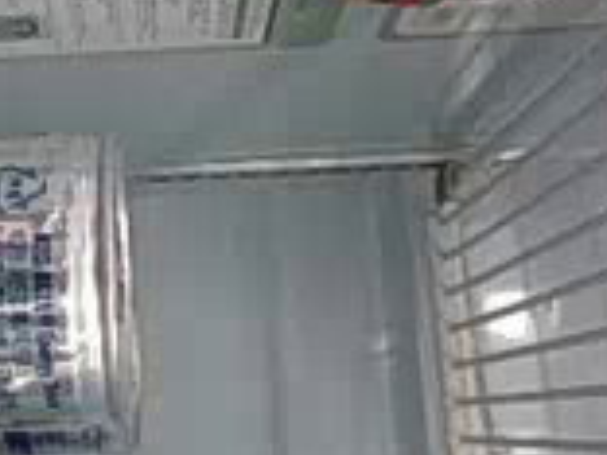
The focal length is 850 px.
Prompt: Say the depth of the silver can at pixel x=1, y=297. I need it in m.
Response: 0.127 m

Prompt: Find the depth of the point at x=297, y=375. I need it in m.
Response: 0.413 m

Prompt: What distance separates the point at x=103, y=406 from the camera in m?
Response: 0.134 m

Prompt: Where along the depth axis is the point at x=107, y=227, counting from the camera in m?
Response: 0.136 m

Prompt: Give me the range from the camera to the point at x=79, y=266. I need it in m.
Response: 0.131 m

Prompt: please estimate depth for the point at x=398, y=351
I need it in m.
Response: 0.423 m

